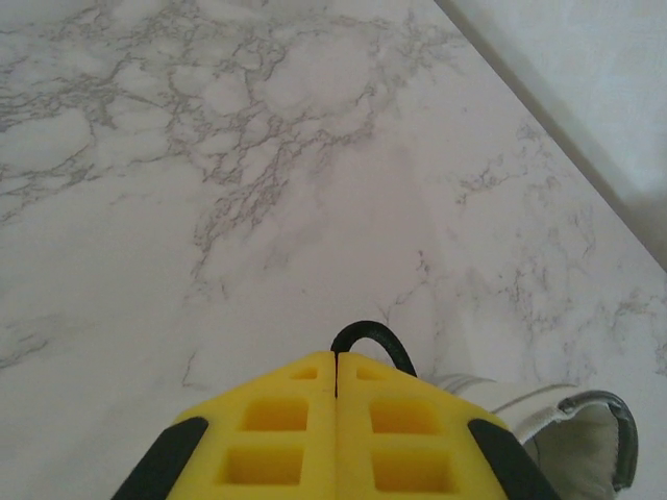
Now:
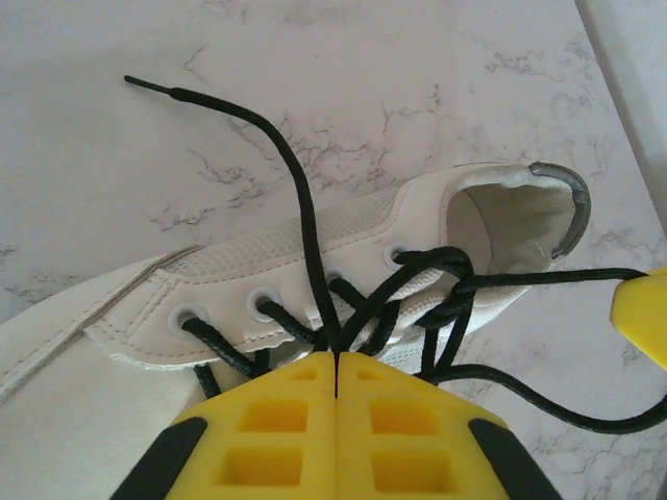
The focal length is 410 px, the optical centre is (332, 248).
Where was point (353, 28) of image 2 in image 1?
[329, 239]
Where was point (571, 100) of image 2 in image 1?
[540, 187]
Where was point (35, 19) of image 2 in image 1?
[27, 424]
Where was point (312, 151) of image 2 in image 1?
hidden
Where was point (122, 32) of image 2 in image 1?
[115, 384]
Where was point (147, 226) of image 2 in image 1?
out of view
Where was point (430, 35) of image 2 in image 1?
[399, 201]
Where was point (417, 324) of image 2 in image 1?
out of view
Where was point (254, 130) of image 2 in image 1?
hidden
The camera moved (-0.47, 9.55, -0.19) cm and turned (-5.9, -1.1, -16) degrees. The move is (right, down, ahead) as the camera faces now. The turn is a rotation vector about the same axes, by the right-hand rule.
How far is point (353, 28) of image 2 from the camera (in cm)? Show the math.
Same point in image 1: (329, 239)
Lens distortion: small
Corrected for the turn = (329, 239) rotated by (5.9, 1.1, 16) degrees = (345, 198)
Disparity in y = 198 - 28 = 170 px
Pixels from centre = 198 - 248 = -50 px
Depth = (focal length × move down - pixels from centre × move ahead) / disparity = (410 × 9.55 - (-50) × (-0.19)) / 170 = (3915.5 - 9.5) / 170 = 3906 / 170 = 23.0 cm
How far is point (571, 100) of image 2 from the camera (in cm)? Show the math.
Same point in image 1: (540, 187)
Lens distortion: small
Corrected for the turn = (540, 187) rotated by (5.9, 1.1, 16) degrees = (568, 206)
Disparity in y = 206 - 100 = 106 px
Pixels from centre = 206 - 248 = -42 px
Depth = (focal length × move down - pixels from centre × move ahead) / disparity = (410 × 9.55 - (-42) × (-0.19)) / 106 = (3915.5 - 7.98) / 106 = 3907.52 / 106 = 36.9 cm
